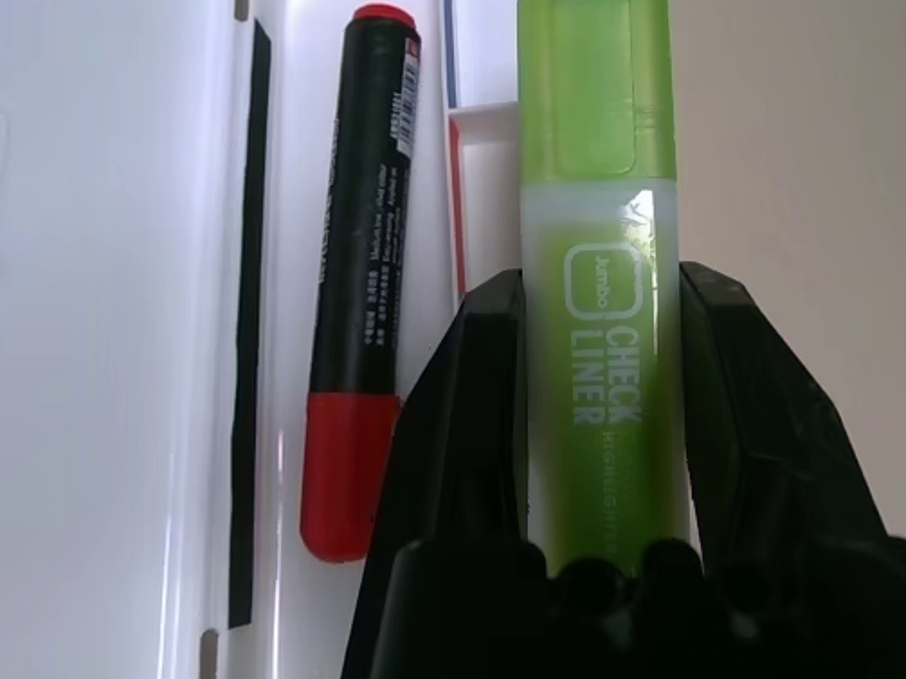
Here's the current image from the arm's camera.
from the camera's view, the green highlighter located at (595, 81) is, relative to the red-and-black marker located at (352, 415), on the right.
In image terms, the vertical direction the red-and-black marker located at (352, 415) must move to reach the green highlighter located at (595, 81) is up.
